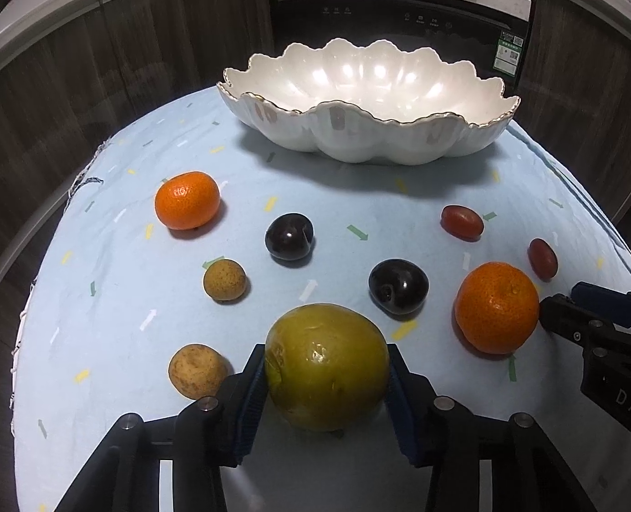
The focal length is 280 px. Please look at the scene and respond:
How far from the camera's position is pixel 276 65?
0.940ft

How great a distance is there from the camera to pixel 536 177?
0.203 metres

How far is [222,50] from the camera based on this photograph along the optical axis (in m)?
0.526

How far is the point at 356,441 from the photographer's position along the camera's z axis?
0.099 metres

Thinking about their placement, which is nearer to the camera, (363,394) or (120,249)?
(363,394)

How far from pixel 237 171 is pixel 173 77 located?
48.7cm

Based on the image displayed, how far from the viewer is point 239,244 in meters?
0.173

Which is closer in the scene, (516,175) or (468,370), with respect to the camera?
(468,370)

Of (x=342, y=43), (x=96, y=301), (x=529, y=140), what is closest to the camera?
(x=96, y=301)

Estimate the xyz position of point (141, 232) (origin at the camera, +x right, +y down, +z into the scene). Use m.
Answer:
(-0.135, -0.021, 0.188)

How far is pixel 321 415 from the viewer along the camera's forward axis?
7.8 cm

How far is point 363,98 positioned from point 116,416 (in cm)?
37.3

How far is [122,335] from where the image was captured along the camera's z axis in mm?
136

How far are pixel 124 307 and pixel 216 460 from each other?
0.447 ft

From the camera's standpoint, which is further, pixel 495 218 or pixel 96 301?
pixel 495 218

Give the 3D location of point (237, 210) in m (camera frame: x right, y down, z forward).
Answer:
(-0.056, -0.033, 0.193)

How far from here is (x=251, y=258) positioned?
165 millimetres

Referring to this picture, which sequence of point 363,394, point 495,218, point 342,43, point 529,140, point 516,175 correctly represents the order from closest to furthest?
point 363,394, point 495,218, point 516,175, point 529,140, point 342,43

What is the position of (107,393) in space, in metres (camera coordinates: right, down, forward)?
(-0.120, 0.074, 0.112)

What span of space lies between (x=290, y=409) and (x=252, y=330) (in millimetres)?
60

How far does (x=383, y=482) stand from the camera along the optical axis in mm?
86

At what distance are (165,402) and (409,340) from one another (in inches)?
5.02

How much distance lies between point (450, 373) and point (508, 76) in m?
0.529
